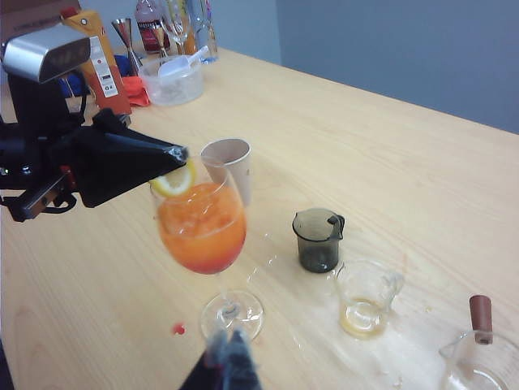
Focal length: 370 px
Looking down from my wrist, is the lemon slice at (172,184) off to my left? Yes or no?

Yes.

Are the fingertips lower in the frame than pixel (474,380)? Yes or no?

No.

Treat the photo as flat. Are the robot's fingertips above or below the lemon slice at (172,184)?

Below.

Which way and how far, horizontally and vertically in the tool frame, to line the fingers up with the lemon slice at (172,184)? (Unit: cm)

7.3 centimetres to the left, 7.6 centimetres down.

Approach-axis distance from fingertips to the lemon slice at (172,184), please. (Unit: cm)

20.7 centimetres.

